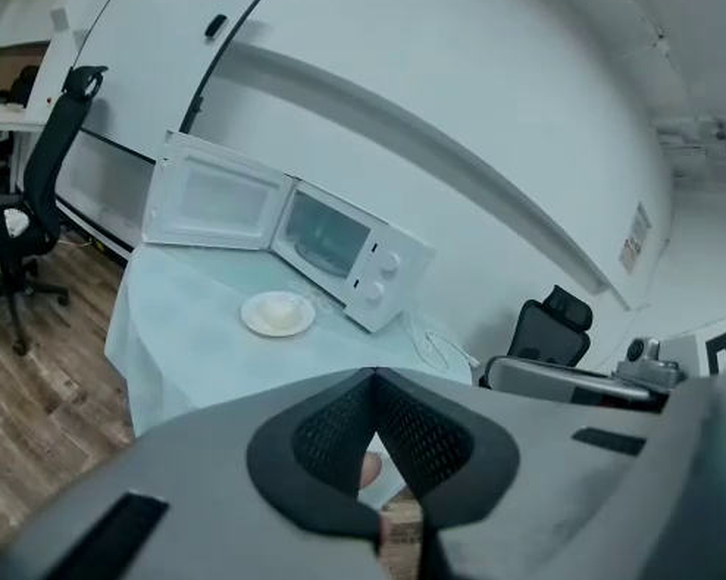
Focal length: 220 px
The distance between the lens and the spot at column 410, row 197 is 1.053 m.
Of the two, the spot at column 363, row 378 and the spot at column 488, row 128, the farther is the spot at column 488, row 128.
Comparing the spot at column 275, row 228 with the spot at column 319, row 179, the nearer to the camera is the spot at column 275, row 228.
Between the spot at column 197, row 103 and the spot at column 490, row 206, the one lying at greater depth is the spot at column 490, row 206.
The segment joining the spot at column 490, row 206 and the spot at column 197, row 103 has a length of 1.512 m.
